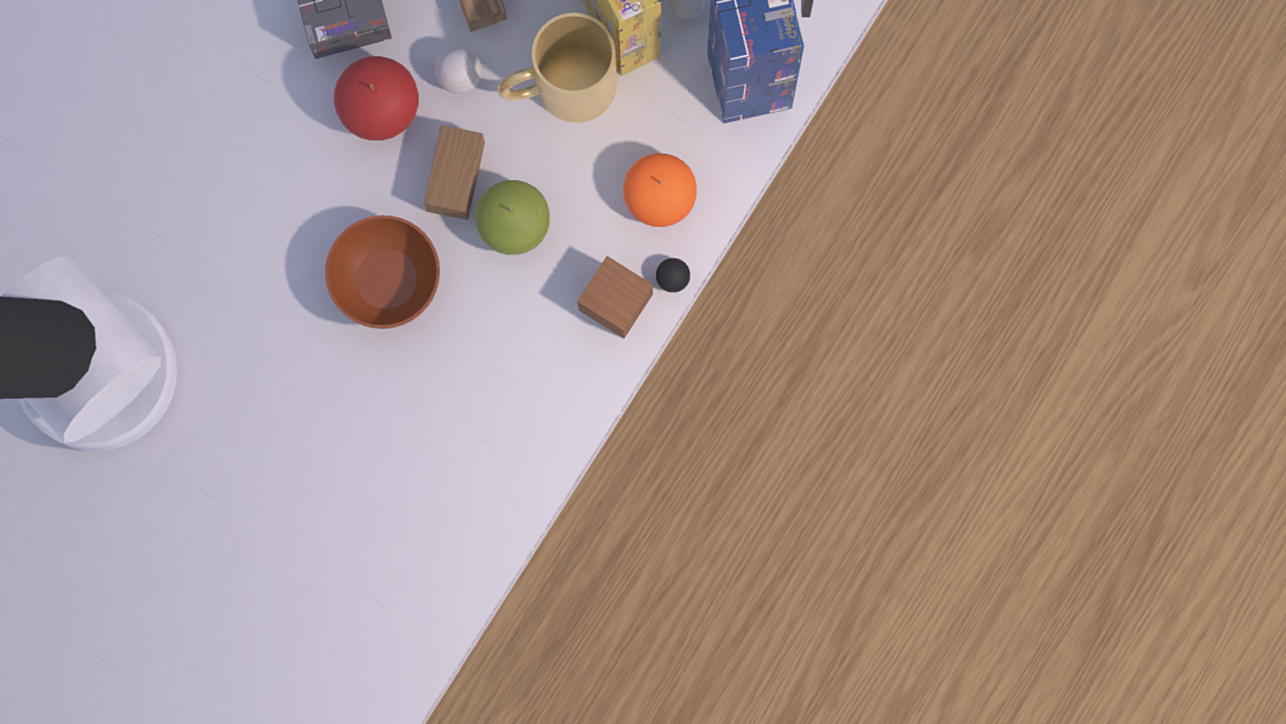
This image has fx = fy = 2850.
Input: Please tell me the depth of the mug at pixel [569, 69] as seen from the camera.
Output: 264 cm
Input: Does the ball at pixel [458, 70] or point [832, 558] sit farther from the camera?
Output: point [832, 558]
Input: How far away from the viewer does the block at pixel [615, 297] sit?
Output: 256 cm
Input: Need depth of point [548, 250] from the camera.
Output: 262 cm
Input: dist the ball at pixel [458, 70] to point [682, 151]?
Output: 22 cm
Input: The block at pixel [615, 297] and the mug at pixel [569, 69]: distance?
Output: 23 cm
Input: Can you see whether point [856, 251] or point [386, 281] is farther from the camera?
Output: point [856, 251]
